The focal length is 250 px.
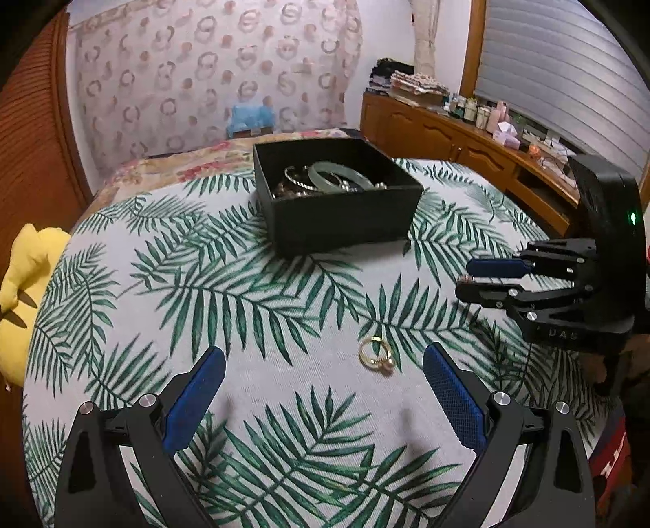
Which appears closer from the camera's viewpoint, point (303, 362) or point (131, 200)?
point (303, 362)

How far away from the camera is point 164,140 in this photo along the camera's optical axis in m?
1.499

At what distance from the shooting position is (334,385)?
0.134 m

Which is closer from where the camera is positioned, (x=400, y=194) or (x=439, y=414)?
(x=439, y=414)

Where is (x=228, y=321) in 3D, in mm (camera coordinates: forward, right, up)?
(159, -66, -38)

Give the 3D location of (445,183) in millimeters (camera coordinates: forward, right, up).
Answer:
(341, 184, 126)

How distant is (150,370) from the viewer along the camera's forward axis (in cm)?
12.4

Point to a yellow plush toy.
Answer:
[28, 285]

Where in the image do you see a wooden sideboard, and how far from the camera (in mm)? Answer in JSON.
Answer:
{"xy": [468, 142], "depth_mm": 1119}

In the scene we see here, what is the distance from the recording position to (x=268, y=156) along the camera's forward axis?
0.824 feet

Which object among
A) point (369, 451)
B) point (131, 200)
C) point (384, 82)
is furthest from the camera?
point (384, 82)

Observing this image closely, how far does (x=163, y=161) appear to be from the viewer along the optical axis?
3.408ft

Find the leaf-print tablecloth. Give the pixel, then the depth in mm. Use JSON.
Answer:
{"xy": [252, 309], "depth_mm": 167}

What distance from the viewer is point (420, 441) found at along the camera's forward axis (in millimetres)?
110

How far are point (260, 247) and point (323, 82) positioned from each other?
6.800ft

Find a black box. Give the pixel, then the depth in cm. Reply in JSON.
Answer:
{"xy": [338, 207], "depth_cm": 18.2}

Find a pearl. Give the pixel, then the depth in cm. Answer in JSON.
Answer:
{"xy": [376, 355], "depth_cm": 15.0}

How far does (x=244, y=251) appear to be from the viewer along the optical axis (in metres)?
0.206

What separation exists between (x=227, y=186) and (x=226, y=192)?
14mm

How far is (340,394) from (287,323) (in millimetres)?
58

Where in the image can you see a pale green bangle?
(340, 172)

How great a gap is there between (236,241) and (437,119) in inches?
62.33

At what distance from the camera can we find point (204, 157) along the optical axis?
42.55 inches
